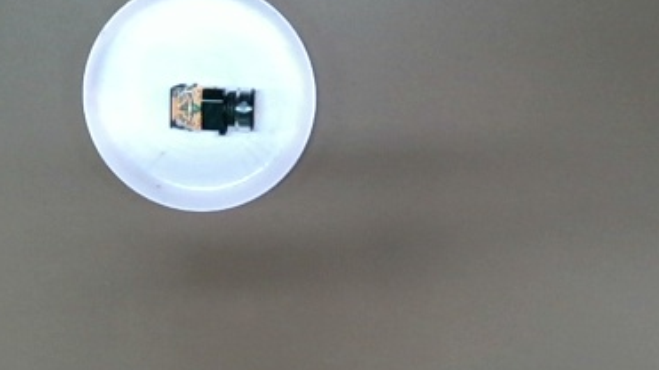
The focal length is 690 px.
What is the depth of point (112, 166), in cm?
55.6
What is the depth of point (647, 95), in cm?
58.4
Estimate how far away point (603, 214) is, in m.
0.601
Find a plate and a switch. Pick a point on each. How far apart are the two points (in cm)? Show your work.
Plate: pixel (139, 159), depth ≈ 57.0 cm
Switch: pixel (212, 111), depth ≈ 55.1 cm
Offset in the image plane ≈ 7.3 cm
Depth offset = 57.0 - 55.1 = 1.9 cm
Total distance = sqrt(offset in the image plane^2 + depth offset^2) = sqrt(7.3^2 + 1.9^2) = 7.5 cm
